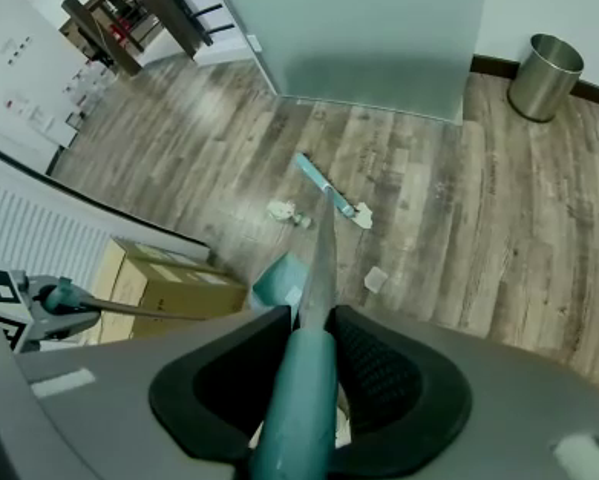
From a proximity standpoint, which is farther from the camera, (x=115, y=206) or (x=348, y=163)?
(x=115, y=206)

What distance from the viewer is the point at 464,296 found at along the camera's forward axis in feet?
2.107

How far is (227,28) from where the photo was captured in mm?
1240

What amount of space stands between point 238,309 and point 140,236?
0.441 meters

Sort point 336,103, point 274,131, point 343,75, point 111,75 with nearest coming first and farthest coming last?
point 343,75 < point 336,103 < point 274,131 < point 111,75

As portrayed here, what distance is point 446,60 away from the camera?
50.3 cm

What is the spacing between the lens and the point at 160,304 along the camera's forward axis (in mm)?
548

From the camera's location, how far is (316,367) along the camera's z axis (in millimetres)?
89

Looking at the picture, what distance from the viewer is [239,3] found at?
58.5 cm

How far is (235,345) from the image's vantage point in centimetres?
7.4

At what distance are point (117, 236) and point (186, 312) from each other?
0.310 meters

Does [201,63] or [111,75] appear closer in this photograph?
[201,63]

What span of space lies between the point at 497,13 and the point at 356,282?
1198 mm

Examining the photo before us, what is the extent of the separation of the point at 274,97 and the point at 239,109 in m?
0.230

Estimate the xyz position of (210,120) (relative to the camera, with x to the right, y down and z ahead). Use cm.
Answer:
(-56.2, -71.4, 124.7)

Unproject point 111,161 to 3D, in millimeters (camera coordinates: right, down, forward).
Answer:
(-1661, -602, 1632)

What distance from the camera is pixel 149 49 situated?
7.013 ft

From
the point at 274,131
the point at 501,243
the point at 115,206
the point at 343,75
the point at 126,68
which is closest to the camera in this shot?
the point at 501,243

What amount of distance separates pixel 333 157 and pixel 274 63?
0.531 metres

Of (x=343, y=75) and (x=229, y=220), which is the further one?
(x=229, y=220)

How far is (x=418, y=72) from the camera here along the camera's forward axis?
60.1cm

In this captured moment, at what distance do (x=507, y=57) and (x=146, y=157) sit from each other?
7.266 ft

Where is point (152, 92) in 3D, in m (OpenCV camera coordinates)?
(-1.448, -1.333, 1.718)
